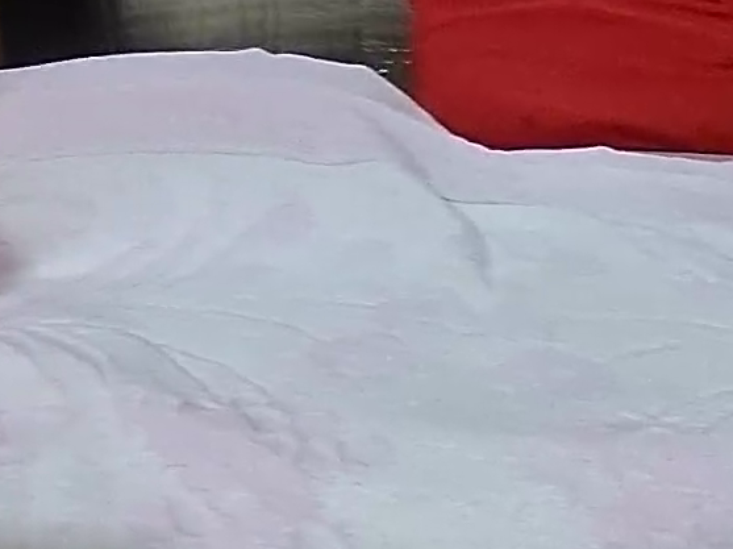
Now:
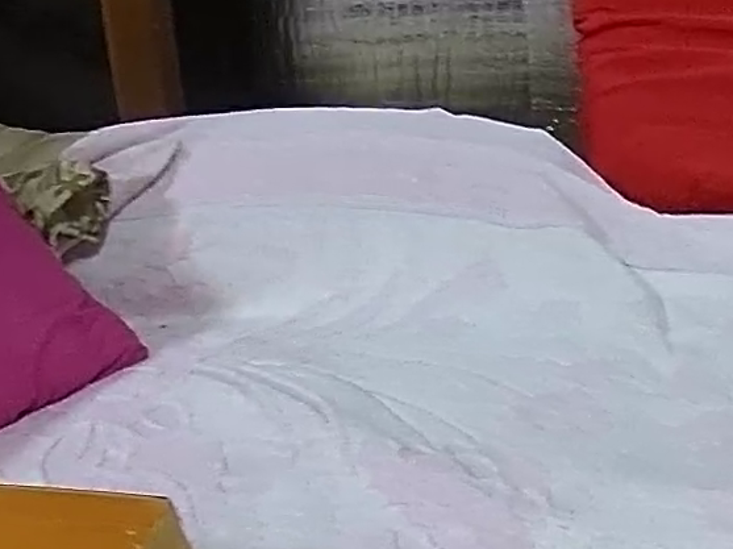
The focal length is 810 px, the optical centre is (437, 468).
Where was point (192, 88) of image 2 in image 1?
[13, 44]
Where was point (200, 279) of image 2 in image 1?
[0, 238]
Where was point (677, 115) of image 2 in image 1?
[512, 50]
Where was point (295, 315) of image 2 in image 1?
[94, 270]
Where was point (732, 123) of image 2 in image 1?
[570, 57]
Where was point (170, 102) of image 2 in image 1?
out of view
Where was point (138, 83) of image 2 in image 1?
out of view
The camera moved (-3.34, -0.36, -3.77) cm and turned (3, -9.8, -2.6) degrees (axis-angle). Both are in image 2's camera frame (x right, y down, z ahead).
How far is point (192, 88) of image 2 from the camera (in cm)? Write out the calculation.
Same point in image 1: (13, 44)
Lens distortion: too large to triangulate
Depth ≈ 87.6 cm
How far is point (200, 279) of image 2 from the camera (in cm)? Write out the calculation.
Same point in image 1: (0, 238)
Lens distortion: too large to triangulate
Depth ≈ 59.7 cm
